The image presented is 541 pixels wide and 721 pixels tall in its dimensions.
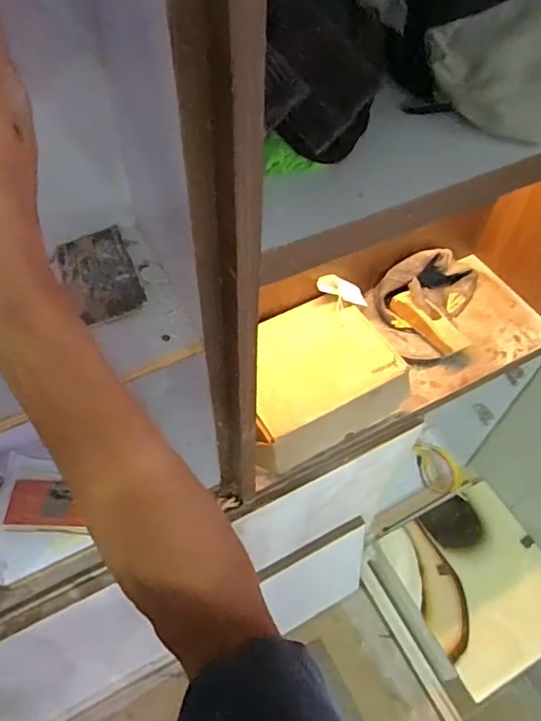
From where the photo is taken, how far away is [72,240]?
0.605 metres

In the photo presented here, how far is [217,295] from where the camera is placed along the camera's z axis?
479 mm

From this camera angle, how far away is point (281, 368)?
0.869 meters

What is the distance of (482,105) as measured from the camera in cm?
48.5

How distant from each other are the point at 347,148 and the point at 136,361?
0.284 meters

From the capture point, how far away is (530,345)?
0.989m

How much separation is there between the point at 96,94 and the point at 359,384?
55.7 centimetres

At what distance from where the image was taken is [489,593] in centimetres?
137.1

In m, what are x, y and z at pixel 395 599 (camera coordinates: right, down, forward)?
(0.323, 0.617, 1.397)

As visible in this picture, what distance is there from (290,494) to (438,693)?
823 mm

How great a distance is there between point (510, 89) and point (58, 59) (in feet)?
1.350

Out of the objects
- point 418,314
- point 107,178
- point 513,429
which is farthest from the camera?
point 513,429

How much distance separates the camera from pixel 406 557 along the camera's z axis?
54.74 inches

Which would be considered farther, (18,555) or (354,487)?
(354,487)

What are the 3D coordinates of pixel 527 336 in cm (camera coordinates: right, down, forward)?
(48.1, -4.5, 100.0)

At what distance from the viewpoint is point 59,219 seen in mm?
588

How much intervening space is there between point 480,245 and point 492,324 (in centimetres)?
16.1

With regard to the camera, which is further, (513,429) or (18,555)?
(513,429)

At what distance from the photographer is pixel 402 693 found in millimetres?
1340

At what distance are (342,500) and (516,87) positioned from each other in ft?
2.574

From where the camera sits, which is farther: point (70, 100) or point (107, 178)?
point (107, 178)

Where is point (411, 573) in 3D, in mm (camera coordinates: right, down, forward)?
(356, 540, 1370)

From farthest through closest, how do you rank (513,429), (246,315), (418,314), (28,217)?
(513,429) > (418,314) > (246,315) > (28,217)
